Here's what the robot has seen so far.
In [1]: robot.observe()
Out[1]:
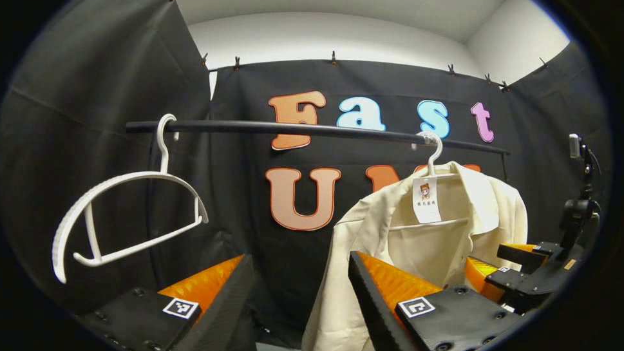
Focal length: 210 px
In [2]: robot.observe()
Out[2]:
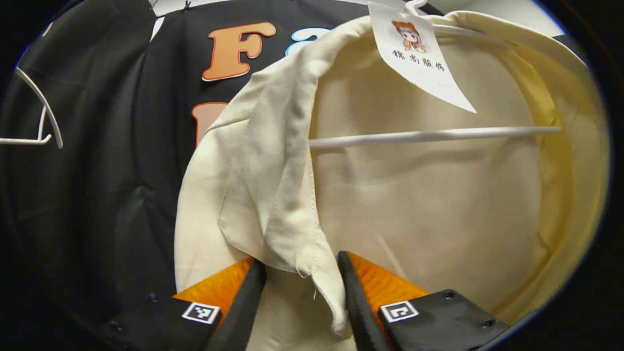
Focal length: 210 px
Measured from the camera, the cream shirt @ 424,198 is thirteen centimetres away.
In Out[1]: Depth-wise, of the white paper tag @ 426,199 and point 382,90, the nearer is the white paper tag @ 426,199.
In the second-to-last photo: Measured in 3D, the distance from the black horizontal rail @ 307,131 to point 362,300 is twenty-four centimetres.
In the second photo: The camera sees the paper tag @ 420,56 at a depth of eight centimetres.
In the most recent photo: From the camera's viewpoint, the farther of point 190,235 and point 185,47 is point 185,47.
